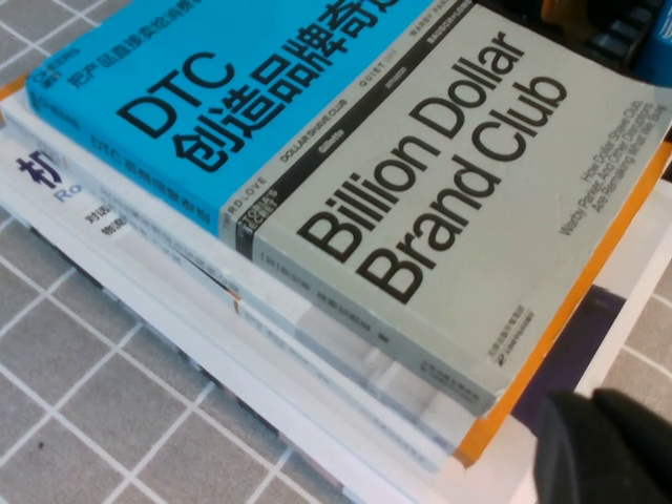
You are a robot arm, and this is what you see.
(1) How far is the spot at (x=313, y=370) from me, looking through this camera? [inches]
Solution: Around 10.1 in.
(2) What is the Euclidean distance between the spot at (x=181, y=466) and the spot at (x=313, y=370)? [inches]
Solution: It comes to 3.2 in.
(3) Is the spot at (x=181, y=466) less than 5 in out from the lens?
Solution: nope
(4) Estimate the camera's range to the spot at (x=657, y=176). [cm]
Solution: The spot at (x=657, y=176) sits about 29.6 cm away.
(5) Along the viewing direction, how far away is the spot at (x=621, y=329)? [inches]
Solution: About 11.3 in from the camera.
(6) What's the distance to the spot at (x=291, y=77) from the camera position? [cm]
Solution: Estimated at 28.5 cm.
